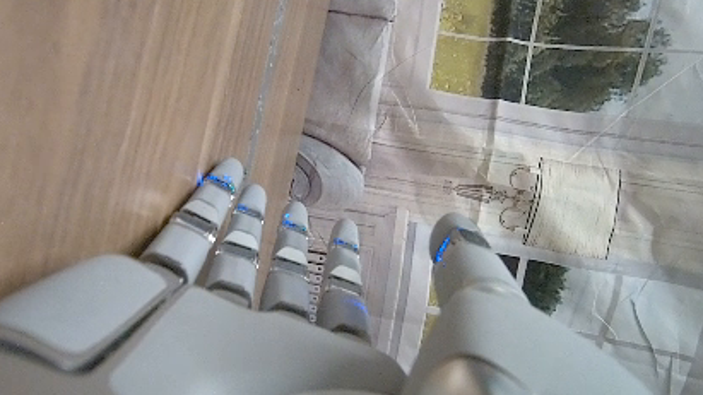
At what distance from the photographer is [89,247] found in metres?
0.094

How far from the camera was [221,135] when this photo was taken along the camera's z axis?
0.185 meters

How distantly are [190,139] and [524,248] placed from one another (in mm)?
515

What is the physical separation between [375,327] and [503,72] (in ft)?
1.198

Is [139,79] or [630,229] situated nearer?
[139,79]

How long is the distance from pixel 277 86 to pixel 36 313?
0.264m

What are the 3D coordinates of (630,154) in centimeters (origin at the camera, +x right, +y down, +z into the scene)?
(36.0, -4.9, 55.3)

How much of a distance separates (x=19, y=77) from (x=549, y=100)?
59.8cm

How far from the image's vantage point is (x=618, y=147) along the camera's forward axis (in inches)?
21.83

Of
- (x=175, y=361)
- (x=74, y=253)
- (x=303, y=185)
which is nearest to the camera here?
(x=175, y=361)

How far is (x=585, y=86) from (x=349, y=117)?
0.311 meters

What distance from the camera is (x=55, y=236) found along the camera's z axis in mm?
80

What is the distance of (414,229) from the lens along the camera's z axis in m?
0.547

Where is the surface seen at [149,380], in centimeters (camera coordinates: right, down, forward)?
(-3.1, 2.6, 5.3)

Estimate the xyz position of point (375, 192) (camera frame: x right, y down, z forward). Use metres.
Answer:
(0.031, -0.005, 0.546)

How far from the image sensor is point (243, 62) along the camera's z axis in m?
0.201

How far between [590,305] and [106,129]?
62.6 centimetres

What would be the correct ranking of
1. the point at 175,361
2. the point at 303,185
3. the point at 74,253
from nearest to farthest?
the point at 175,361 < the point at 74,253 < the point at 303,185

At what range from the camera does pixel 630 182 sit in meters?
0.556

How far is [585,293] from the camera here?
0.557 m

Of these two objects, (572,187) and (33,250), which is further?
(572,187)

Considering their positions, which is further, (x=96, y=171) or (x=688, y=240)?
(x=688, y=240)

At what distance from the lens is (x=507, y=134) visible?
1.799 ft
